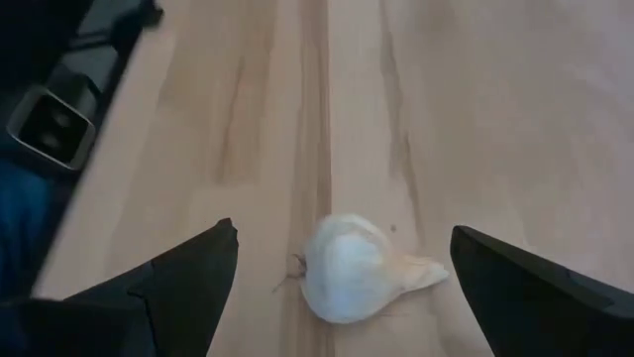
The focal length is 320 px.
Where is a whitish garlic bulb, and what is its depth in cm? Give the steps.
Location: (353, 268)
Edges: (339, 323), (388, 241)
Span in pixels = √((388 - 339)² + (323 - 241)²) = 96 px
Actual span ≈ 4.1 cm
Distance = focal length × actual span / span in pixels = 320 × 4.1 / 96 = 13.7 cm
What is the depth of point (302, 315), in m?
0.158
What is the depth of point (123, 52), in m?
0.306
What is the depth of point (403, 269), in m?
0.150
